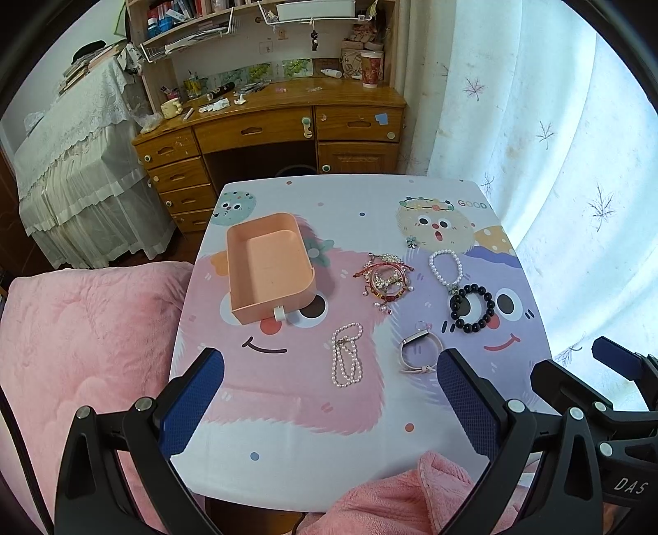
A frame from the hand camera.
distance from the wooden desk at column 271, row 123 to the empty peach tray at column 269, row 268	27.6 inches
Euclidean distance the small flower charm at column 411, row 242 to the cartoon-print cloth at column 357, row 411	12.3 inches
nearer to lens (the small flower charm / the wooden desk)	the small flower charm
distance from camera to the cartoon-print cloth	12.1 inches
